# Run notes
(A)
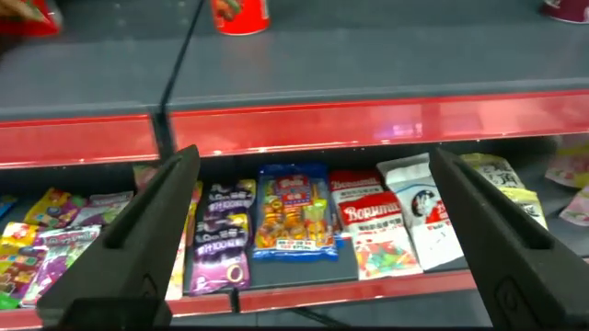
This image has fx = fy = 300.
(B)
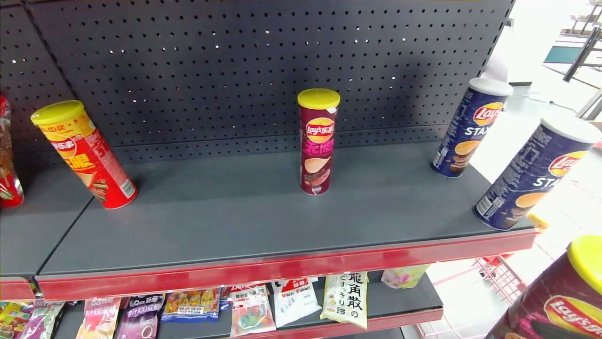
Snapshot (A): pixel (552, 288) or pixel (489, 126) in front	pixel (552, 288)
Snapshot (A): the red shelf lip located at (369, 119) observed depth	27 centimeters
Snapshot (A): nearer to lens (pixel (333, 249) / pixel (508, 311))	pixel (508, 311)
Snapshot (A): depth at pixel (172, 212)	10 centimeters
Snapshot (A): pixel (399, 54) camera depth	32 centimeters
